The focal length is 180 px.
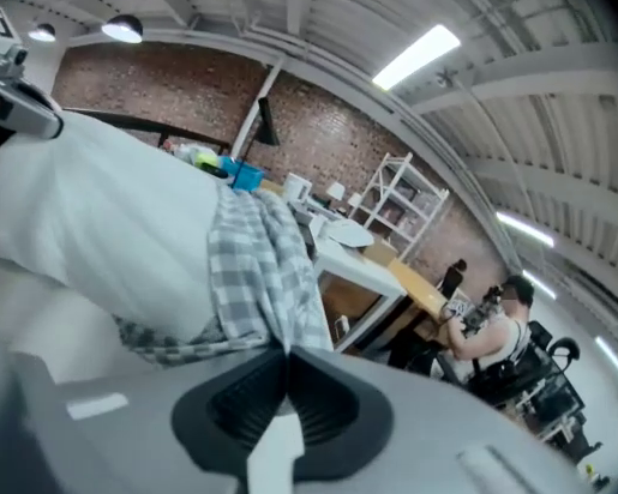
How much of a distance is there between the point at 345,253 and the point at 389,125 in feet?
9.330

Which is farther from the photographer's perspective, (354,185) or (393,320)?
(354,185)

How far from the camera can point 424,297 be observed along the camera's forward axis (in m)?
1.144

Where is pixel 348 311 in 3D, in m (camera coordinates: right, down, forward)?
(0.459, 0.721, 1.974)

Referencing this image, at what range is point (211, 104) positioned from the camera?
86.95 inches

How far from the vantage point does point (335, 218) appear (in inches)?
90.92

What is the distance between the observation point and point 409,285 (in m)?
1.168

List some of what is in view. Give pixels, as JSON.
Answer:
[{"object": "pillowcase", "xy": [255, 265]}]

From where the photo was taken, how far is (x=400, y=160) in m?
2.473

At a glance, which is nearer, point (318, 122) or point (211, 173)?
point (211, 173)

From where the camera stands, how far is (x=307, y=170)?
2817 mm

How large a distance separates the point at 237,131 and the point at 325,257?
2.731m

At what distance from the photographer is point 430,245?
361.5 centimetres

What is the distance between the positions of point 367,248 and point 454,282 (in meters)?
2.456

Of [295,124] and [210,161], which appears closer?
[210,161]

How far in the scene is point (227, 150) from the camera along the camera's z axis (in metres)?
2.528

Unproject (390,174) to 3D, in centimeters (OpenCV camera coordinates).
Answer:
(141.3, -125.1, 294.8)

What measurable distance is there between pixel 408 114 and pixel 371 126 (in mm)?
612
